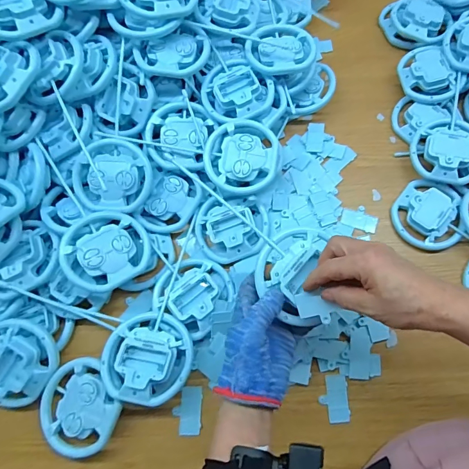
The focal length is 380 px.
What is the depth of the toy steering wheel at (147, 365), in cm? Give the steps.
Opposite edges: (147, 312), (147, 407)
Real size ~ 11.3 cm
Size in the image = 407 - 312 = 95 px
Distance = focal length * real size / size in the image = 380 * 11.3 / 95 = 45.2 cm
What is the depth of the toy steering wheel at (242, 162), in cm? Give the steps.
Opposite edges: (241, 119), (241, 196)
Real size ~ 10.5 cm
Size in the image = 196 - 119 = 77 px
Distance = focal length * real size / size in the image = 380 * 10.5 / 77 = 51.8 cm
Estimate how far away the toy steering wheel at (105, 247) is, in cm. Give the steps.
Opposite edges: (58, 252), (151, 252)
Real size ~ 11.9 cm
Size in the image = 151 - 58 = 93 px
Distance = focal length * real size / size in the image = 380 * 11.9 / 93 = 48.6 cm
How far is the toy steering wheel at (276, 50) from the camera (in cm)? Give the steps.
Opposite edges: (245, 50), (317, 50)
Real size ~ 10.8 cm
Size in the image = 317 - 245 = 72 px
Distance = focal length * real size / size in the image = 380 * 10.8 / 72 = 57.0 cm
